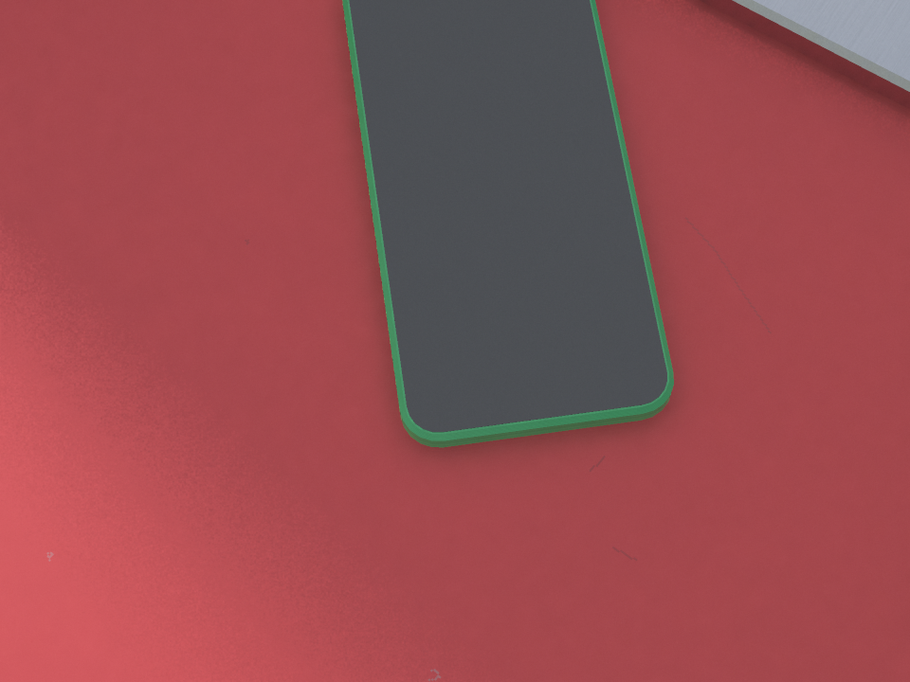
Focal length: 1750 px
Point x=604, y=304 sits 49.6 cm from the camera.
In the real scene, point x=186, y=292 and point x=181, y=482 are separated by 5.8 cm, point to point.
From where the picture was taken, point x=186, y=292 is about 50.8 cm away.
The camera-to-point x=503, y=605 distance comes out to 47.0 cm.
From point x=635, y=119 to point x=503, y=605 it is 15.6 cm.
